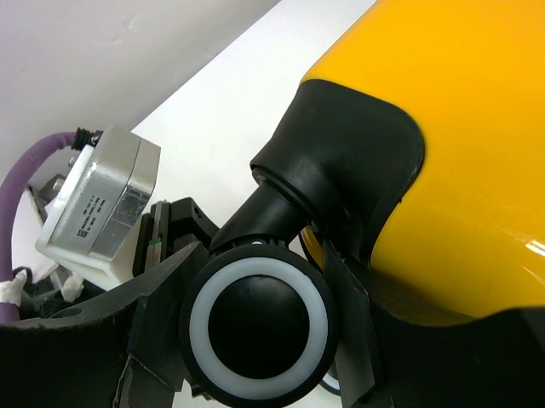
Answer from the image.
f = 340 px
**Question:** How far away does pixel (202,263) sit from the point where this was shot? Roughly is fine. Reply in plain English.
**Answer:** Pixel (202,263) sits 142 millimeters from the camera.

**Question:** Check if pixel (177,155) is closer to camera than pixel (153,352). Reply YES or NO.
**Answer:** NO

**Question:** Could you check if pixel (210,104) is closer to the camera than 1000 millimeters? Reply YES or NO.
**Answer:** YES

